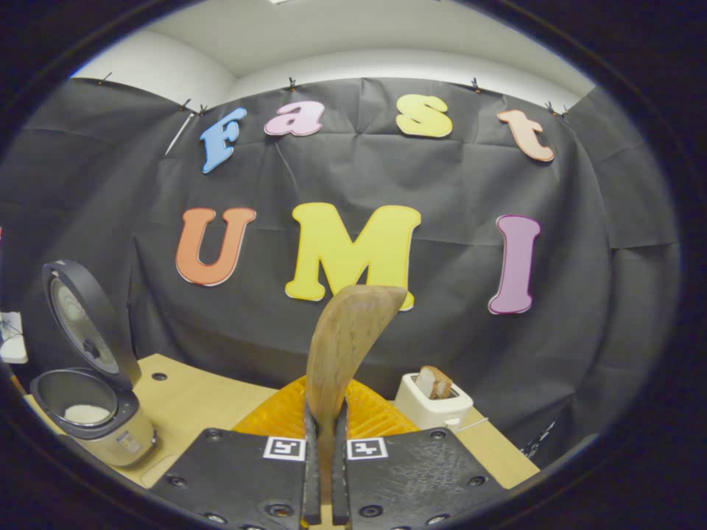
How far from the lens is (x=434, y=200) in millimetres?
643

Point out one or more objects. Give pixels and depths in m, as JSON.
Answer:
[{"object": "wooden spoon", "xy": [342, 354], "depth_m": 0.092}]

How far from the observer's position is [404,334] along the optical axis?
0.618m

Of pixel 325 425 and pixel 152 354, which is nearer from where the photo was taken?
pixel 325 425

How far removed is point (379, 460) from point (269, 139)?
1.032 m

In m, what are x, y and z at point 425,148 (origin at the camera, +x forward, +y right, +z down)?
(0.668, 0.238, -0.421)

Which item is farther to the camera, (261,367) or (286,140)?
(286,140)

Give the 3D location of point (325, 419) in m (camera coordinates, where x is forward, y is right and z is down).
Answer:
(0.087, -0.010, 0.077)

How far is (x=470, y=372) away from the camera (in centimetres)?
59.5

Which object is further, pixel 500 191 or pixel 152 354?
pixel 152 354

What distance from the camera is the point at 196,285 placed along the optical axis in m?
0.725

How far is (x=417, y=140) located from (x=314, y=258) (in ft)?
1.794

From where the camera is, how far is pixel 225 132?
2.792 ft

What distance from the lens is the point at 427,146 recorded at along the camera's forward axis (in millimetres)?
668

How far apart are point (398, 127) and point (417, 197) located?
31.4cm

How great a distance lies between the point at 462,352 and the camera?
1.960 ft

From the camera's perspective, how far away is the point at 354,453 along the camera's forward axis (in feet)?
0.187

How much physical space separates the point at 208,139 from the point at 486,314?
4.445ft
